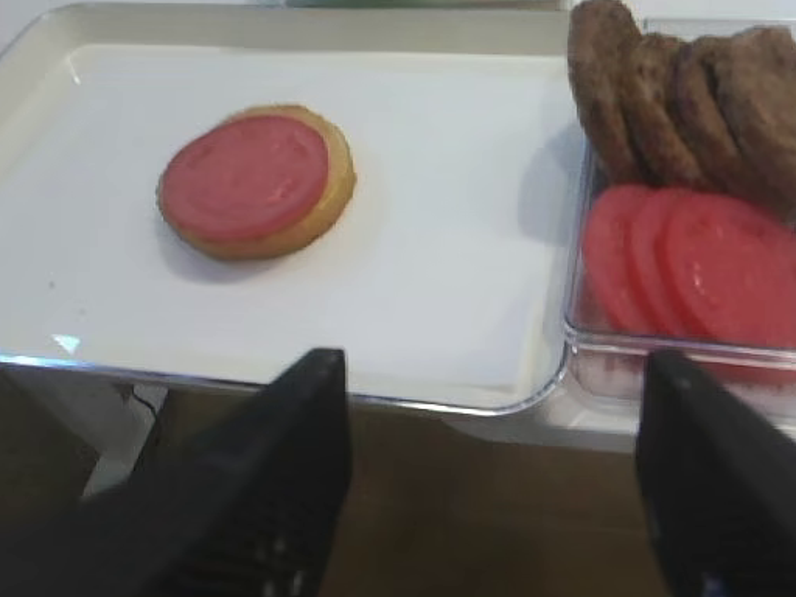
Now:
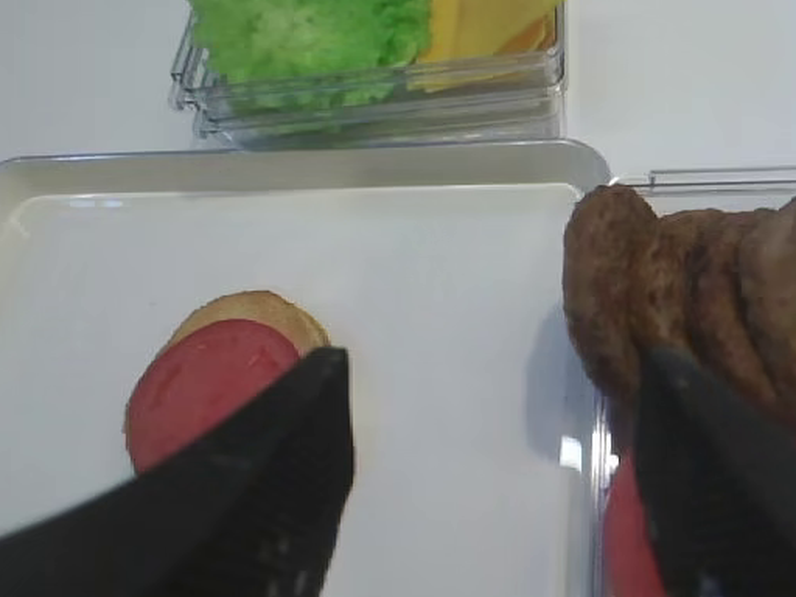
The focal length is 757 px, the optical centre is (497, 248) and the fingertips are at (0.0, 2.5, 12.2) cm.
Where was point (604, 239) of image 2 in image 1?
[605, 16]
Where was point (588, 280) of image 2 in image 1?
[589, 37]
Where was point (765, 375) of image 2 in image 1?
[729, 134]
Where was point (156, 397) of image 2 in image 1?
[190, 163]
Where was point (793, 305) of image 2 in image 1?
[756, 77]
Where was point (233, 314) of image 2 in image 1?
[266, 113]
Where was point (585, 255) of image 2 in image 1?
[588, 20]
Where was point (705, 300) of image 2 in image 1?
[683, 78]
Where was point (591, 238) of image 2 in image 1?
[594, 11]
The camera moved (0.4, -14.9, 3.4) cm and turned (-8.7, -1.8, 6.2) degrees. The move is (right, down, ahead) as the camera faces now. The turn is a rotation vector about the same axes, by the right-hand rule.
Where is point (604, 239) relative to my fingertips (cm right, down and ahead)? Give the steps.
Match in image 1: (605, 16)
Lens distortion: small
With the camera's turn undone = (605, 16) rotated by (8.7, 1.8, -6.2) degrees = (603, -131)
Parallax in y = -131 - 239 = -370 px
Pixels from centre = -131 - 248 = -379 px
Depth = (focal length * move down - pixels from centre * move ahead) / parallax = (757 * (-14.9) - (-379) * 3.4) / (-370) = (-11279.3 - (-1288.6)) / (-370) = -9990.7 / (-370) = 27.0 cm
Right of the camera = (x - centre x) * depth / focal length = (604 - 497) * 27.0 / 757 = 3.8 cm
Down from the camera = (y - centre y) * depth / focal length = (239 - 248) * 27.0 / 757 = -0.3 cm
Offset = (right, down, depth) - fingertips = (3.8, -0.3, 27.0) - (0.0, 2.5, 12.2) = (3.8, -2.8, 14.8) cm
Would closing now pinch that exact spot? no
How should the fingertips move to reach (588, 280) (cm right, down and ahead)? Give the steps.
Match in image 1: (589, 37)
Lens distortion: small
With the camera's turn undone = (589, 37) rotated by (8.7, 1.8, -6.2) degrees = (588, -105)
Parallax in y = -105 - 280 = -385 px
Pixels from centre = -105 - 248 = -353 px
Depth = (focal length * move down - pixels from centre * move ahead) / parallax = (757 * (-14.9) - (-353) * 3.4) / (-385) = (-11279.3 - (-1200.2)) / (-385) = -10079.1 / (-385) = 26.2 cm
Right of the camera = (x - centre x) * depth / focal length = (588 - 497) * 26.2 / 757 = 3.1 cm
Down from the camera = (y - centre y) * depth / focal length = (280 - 248) * 26.2 / 757 = 1.1 cm
Offset = (right, down, depth) - fingertips = (3.1, 1.1, 26.2) - (0.0, 2.5, 12.2) = (3.1, -1.4, 14.0) cm
Would closing now pinch that exact spot? no
